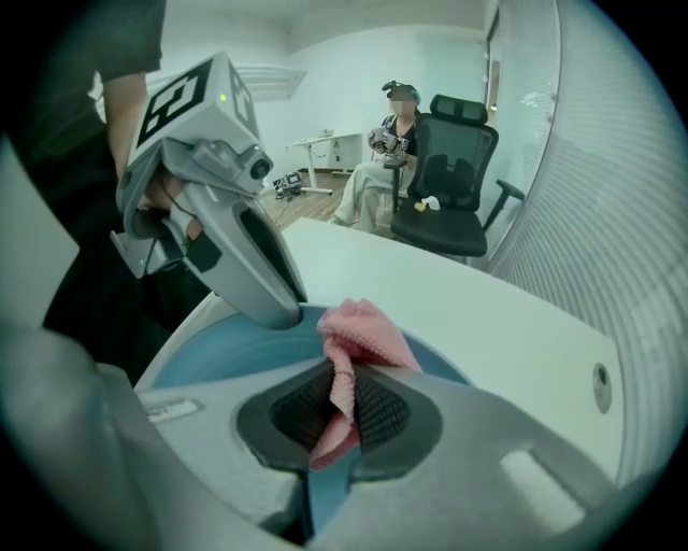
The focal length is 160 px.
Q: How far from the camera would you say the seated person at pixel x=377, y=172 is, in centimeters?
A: about 98.2 cm
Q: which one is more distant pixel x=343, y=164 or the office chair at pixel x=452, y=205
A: pixel x=343, y=164
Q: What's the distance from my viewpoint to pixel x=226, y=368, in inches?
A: about 4.4 in
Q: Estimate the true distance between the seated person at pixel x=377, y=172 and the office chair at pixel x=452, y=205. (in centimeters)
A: about 55.0 cm
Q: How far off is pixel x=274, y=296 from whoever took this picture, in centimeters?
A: about 8.9 cm
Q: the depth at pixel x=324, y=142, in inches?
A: about 97.9 in
